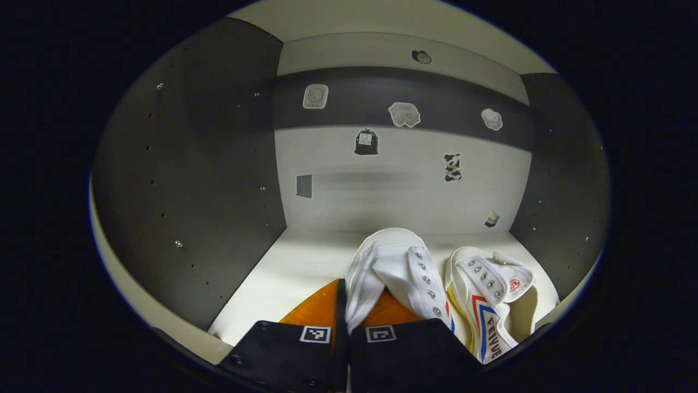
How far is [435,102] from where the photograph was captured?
0.655 ft

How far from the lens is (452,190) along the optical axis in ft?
0.880

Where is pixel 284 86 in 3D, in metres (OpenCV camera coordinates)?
(-0.101, -0.202, 0.211)

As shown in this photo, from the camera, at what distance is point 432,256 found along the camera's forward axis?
25.0cm

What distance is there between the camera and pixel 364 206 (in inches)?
11.99

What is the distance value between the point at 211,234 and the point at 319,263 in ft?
0.535

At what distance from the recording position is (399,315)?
0.073 meters

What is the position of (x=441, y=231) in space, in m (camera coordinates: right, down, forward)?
(0.188, 0.076, 0.310)

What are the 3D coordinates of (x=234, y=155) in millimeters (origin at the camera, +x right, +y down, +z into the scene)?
(-137, -59, 172)

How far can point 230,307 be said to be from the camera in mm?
138

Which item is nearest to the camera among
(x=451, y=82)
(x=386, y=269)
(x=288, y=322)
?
(x=288, y=322)

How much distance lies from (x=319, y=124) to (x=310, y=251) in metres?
0.232

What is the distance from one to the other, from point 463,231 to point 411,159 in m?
0.210

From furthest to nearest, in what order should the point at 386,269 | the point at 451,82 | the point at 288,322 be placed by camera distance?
the point at 451,82, the point at 386,269, the point at 288,322

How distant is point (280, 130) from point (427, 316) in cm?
31.3

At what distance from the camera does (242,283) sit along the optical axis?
185 mm

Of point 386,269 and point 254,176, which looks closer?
point 386,269

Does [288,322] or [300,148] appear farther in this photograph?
[300,148]

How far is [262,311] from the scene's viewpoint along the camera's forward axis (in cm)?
14.6

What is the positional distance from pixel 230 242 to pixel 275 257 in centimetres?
9.7

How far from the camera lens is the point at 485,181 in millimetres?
248

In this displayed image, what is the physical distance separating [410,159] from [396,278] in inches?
8.18
